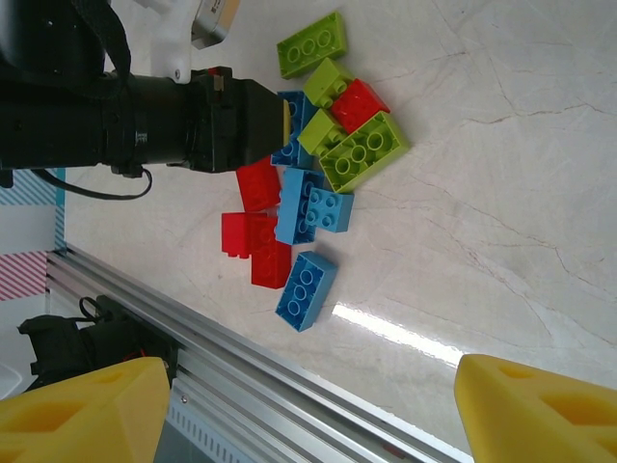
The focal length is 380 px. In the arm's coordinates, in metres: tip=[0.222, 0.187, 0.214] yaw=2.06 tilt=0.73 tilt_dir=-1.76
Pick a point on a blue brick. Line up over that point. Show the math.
Blue brick: pixel (311, 279)
Spot straight below the gripper: (478, 274)
Gap right in the image: about -0.127 m
Gap up in the image: about -0.011 m
Image right, in the arm's axes = (cos(yaw), sin(yaw)) = (cos(2.06), sin(2.06)) = (-0.470, 0.883)
Image up, in the arm's axes = (-sin(yaw), cos(yaw)) = (-0.883, -0.470)
Move = gap right * image right + gap up * image up = -0.127 * (-0.470, 0.883) + (-0.011) * (-0.883, -0.470) = (0.069, -0.107) m
Target = tip + move = (0.222, 0.187) + (0.069, -0.107) = (0.291, 0.080) m
Distance to move = sqrt(0.069^2 + (-0.107)^2) = 0.127 m
Lined up to begin with (within 0.02 m)? 0.127 >= 0.02, so no
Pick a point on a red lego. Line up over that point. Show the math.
Red lego: pixel (359, 103)
Spot straight below the gripper: (478, 274)
Gap right in the image: about -0.080 m
Gap up in the image: about 0.126 m
Image right, in the arm's axes = (cos(yaw), sin(yaw)) = (cos(2.06), sin(2.06)) = (-0.470, 0.883)
Image up, in the arm's axes = (-sin(yaw), cos(yaw)) = (-0.883, -0.470)
Move = gap right * image right + gap up * image up = -0.080 * (-0.470, 0.883) + 0.126 * (-0.883, -0.470) = (-0.074, -0.130) m
Target = tip + move = (0.222, 0.187) + (-0.074, -0.130) = (0.148, 0.057) m
Distance to move = sqrt((-0.074)^2 + (-0.130)^2) = 0.150 m
Lined up to begin with (within 0.02 m)? 0.150 >= 0.02, so no
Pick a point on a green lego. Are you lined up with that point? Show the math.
Green lego: pixel (322, 40)
Spot straight below the gripper: (478, 274)
Gap right in the image: about -0.117 m
Gap up in the image: about 0.188 m
Image right, in the arm's axes = (cos(yaw), sin(yaw)) = (cos(2.06), sin(2.06)) = (-0.470, 0.883)
Image up, in the arm's axes = (-sin(yaw), cos(yaw)) = (-0.883, -0.470)
Move = gap right * image right + gap up * image up = -0.117 * (-0.470, 0.883) + 0.188 * (-0.883, -0.470) = (-0.111, -0.192) m
Target = tip + move = (0.222, 0.187) + (-0.111, -0.192) = (0.111, -0.005) m
Distance to move = sqrt((-0.111)^2 + (-0.192)^2) = 0.222 m
Lined up (within 0.02 m)? 0.222 >= 0.02, so no
